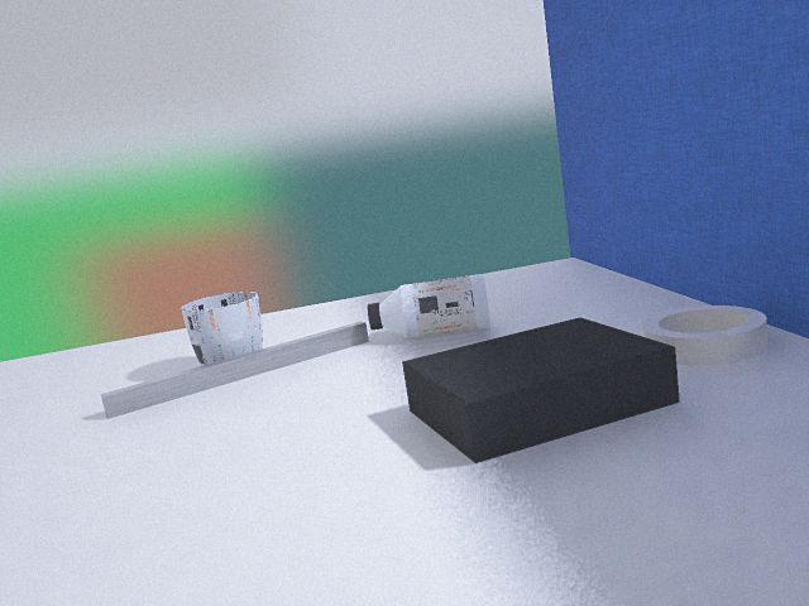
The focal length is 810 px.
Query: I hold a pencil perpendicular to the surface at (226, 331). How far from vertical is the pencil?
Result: 86 degrees
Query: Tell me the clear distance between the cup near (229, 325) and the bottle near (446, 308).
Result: 0.119 m
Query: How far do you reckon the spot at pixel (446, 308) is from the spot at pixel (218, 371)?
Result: 0.250 m
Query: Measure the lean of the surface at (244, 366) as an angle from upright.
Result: 0 degrees
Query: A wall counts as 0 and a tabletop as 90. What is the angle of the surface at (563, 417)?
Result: 0 degrees
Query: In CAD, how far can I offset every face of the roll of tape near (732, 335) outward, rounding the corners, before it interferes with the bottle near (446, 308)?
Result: 0.177 m
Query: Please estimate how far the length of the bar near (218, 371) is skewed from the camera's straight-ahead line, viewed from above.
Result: 61 degrees
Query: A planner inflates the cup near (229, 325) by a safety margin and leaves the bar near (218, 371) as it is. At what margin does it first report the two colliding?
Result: 0.010 m
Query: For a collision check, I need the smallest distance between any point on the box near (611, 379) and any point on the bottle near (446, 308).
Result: 0.164 m
